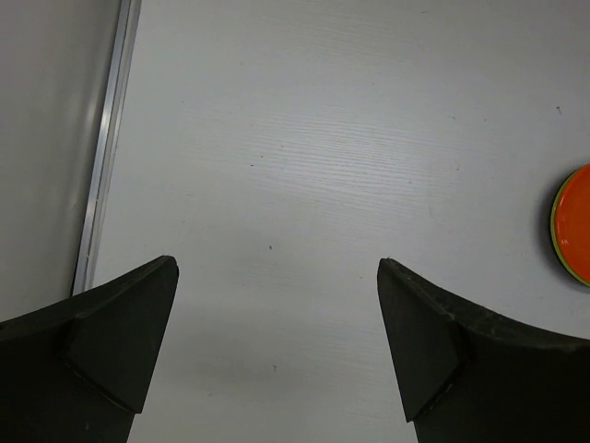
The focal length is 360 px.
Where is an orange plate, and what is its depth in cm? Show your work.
Location: (570, 230)
Edges: (571, 176), (571, 272)
Span in pixels = 272 − 176 = 96 px
Real span ≈ 10.5 cm
Depth = focal length × real span / span in pixels = 360 × 10.5 / 96 = 39.4 cm
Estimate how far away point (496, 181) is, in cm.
42.0
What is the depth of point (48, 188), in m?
0.39
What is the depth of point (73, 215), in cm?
43.3
